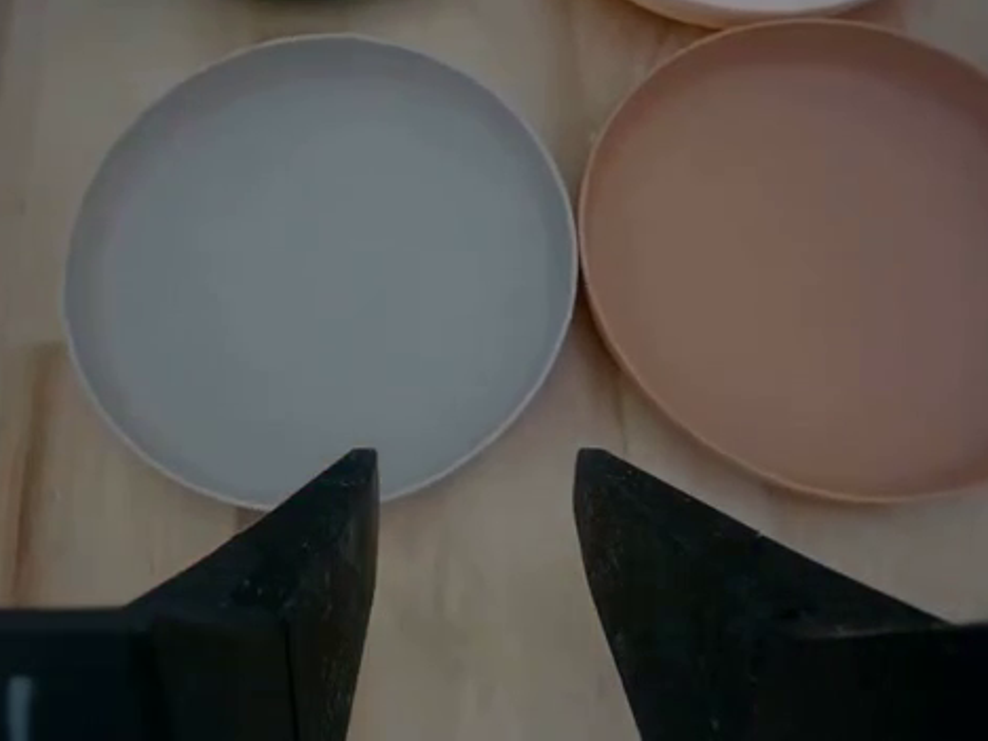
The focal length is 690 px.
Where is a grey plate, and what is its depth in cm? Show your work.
Location: (319, 288)
Opposite edges: (66, 290), (576, 248)
Size in the image = √((576 - 66)² + (290 - 248)²) = 512 px
Real size ≈ 18.9 cm
Distance = focal length · real size / size in the image = 690 · 18.9 / 512 = 25.5 cm
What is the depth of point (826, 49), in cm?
27.2
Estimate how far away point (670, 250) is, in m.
0.259
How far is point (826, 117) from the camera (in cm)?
27.3
